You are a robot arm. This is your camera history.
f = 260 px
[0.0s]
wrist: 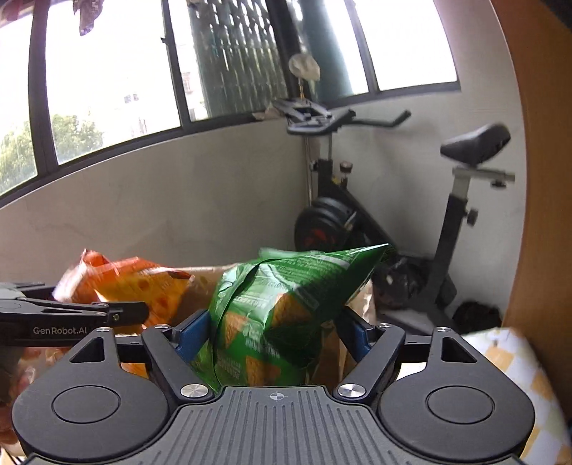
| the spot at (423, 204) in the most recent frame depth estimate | 0.998 m |
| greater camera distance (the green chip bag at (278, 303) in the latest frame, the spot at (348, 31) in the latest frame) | the spot at (348, 31) in the latest frame |
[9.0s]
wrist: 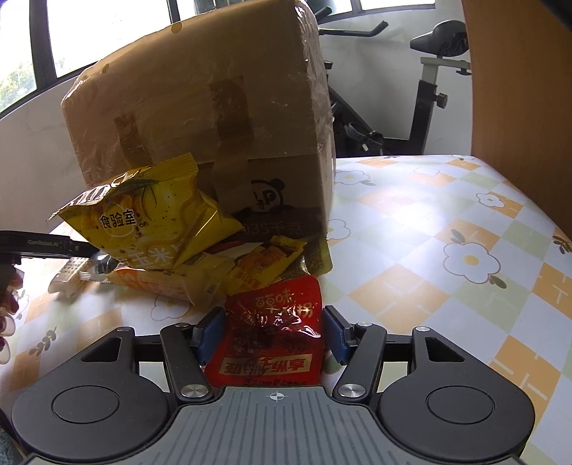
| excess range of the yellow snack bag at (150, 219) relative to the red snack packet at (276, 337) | 0.028 m |
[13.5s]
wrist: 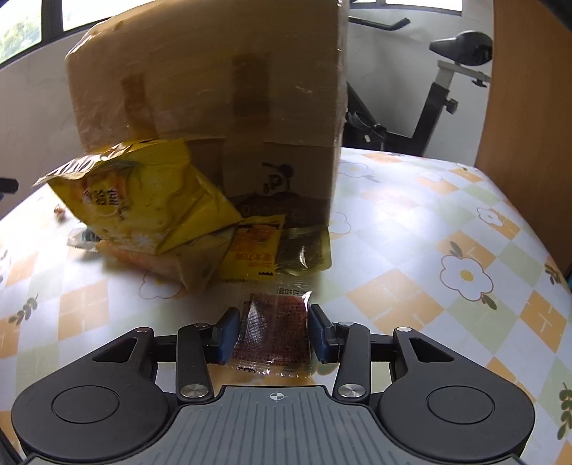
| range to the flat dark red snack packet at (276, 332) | 0.127 m |
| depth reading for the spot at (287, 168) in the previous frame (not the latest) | 0.208 m |
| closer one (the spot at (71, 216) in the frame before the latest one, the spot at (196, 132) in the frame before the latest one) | the spot at (71, 216) in the frame before the latest one |
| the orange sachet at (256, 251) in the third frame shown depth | 0.209 m |
